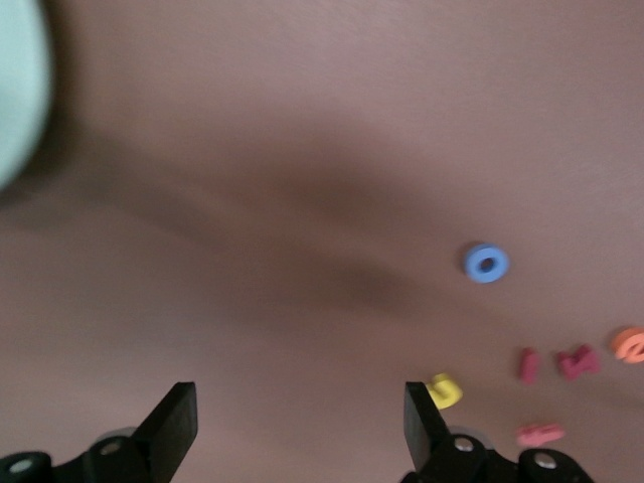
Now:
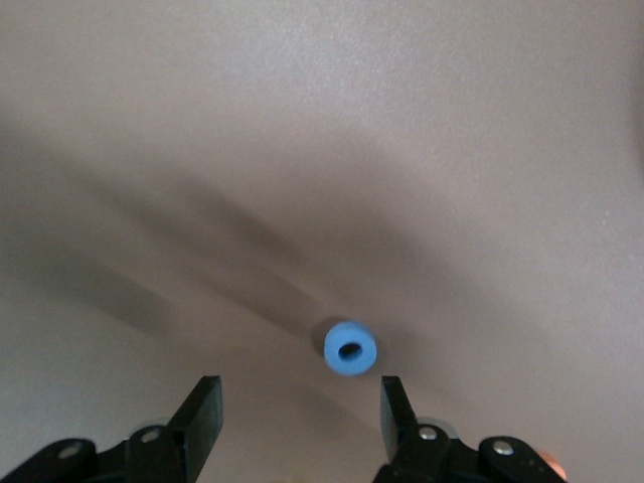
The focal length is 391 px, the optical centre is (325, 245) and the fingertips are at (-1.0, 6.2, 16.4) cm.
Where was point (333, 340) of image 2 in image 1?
[473, 257]
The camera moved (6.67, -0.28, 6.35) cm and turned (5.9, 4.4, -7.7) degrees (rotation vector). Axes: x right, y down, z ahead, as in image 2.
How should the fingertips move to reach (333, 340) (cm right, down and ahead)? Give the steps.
Same point in image 1: (473, 257)
Lens distortion: small
Corrected for the turn = (473, 257) rotated by (-5.9, -4.4, 7.7) degrees = (435, 314)
Shift in x = 435 - 333 = 102 px
Pixels from centre = 435 - 325 = 110 px
Depth = (focal length * move right - pixels from centre * move ahead) / shift = (391 * 6.67 - 110 * 6.35) / 102 = (2607.97 - 698.5) / 102 = 1909.47 / 102 = 18.7 cm
Right of the camera = (x - centre x) * depth / focal length = (333 - 325) * 18.7 / 391 = 0.4 cm
Down from the camera = (y - centre y) * depth / focal length = (340 - 245) * 18.7 / 391 = 4.5 cm
From the fingertips = (right, down, depth) - fingertips = (0.4, 4.5, 18.7) - (-1.0, 6.2, 16.4) = (1.4, -1.7, 2.3) cm
Between the fingers? no
